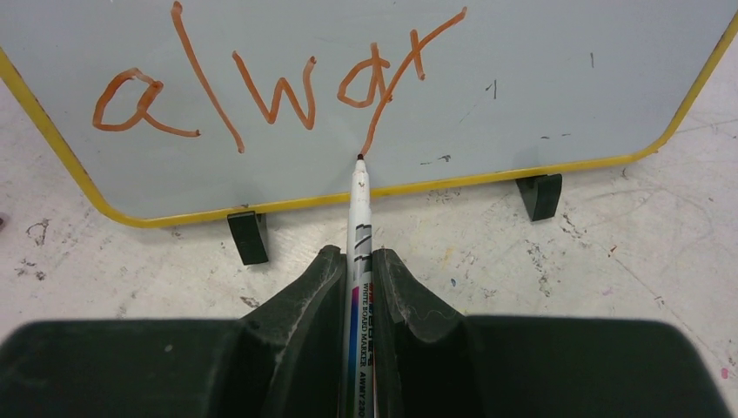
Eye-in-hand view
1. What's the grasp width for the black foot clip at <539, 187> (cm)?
2.0 centimetres
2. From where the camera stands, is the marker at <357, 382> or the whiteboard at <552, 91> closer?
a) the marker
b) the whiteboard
a
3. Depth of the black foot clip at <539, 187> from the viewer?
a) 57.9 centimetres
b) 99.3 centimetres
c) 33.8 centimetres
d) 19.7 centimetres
d
